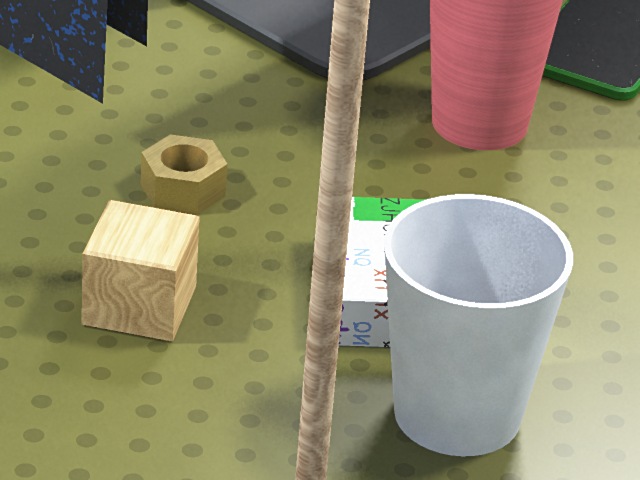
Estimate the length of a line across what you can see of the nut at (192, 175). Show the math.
Actual size: about 4.3 cm
Edges: (141, 168), (225, 180)
Size in pixels = sqrt((225 - 141)^2 + (180 - 168)^2) = 85 px
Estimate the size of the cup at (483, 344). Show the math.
Actual size: about 11.7 cm
Edges: (475, 195), (490, 452)
Size in pixels = sqrt((490 - 475)^2 + (452 - 195)^2) = 257 px
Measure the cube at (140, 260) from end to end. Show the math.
Actual size: about 6.1 cm
Edges: (128, 333), (150, 207)
Size in pixels = sqrt((150 - 128)^2 + (333 - 207)^2) = 128 px
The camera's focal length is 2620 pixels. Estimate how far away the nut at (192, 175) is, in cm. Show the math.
Depth = focal length * actual size / size in pixels = 2620 * 4.3 / 85 = 132.5 cm
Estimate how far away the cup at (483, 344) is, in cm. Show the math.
Depth = focal length * actual size / size in pixels = 2620 * 11.7 / 257 = 119.3 cm
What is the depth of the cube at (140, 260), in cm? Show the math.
Depth = focal length * actual size / size in pixels = 2620 * 6.1 / 128 = 124.9 cm
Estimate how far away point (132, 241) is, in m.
1.231
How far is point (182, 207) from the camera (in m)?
1.326
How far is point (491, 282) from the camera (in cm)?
120.8
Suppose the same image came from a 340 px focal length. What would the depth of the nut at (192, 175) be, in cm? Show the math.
Depth = focal length * actual size / size in pixels = 340 * 4.3 / 85 = 17.2 cm
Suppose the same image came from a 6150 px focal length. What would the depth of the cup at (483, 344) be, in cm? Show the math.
Depth = focal length * actual size / size in pixels = 6150 * 11.7 / 257 = 280.0 cm
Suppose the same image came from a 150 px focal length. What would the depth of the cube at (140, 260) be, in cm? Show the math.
Depth = focal length * actual size / size in pixels = 150 * 6.1 / 128 = 7.1 cm
